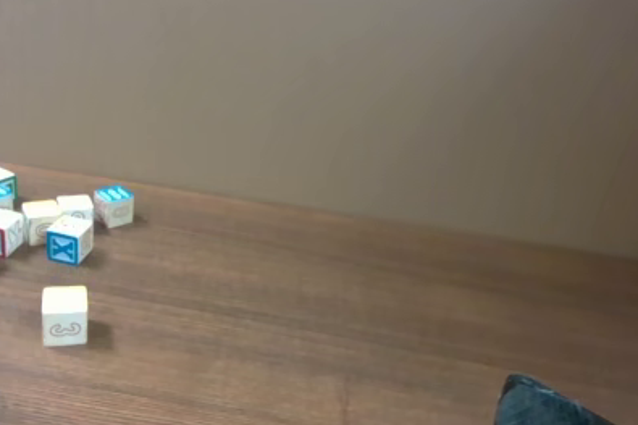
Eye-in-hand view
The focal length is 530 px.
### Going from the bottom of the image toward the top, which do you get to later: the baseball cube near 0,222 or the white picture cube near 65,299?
the baseball cube

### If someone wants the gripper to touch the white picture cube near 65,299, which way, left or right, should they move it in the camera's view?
left

